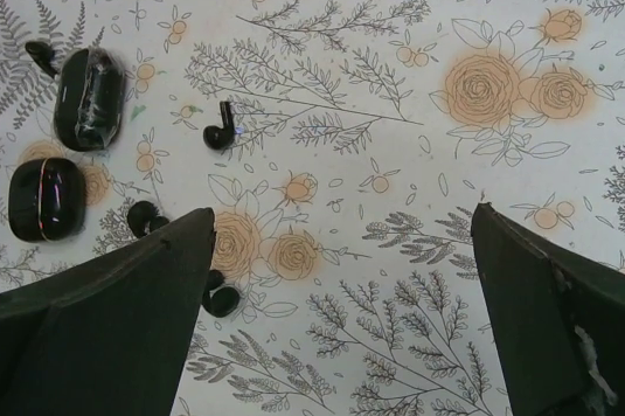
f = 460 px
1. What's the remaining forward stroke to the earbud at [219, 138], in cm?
10.5 cm
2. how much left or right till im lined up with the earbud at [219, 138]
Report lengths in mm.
left: 76 mm
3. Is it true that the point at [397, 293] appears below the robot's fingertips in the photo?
yes
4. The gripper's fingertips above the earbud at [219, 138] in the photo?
no
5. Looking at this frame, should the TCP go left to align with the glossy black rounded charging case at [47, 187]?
yes
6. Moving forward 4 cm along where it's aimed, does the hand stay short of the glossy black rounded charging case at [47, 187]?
yes
